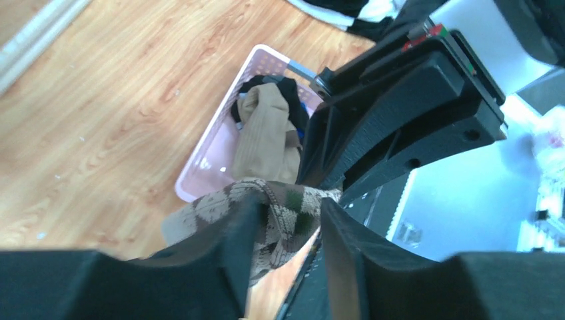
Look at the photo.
<question>How far is the basket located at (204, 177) from my fingertips, in mm? Answer in a sentence.</question>
<answer>The basket is located 363 mm from the end effector's fingertips.</answer>
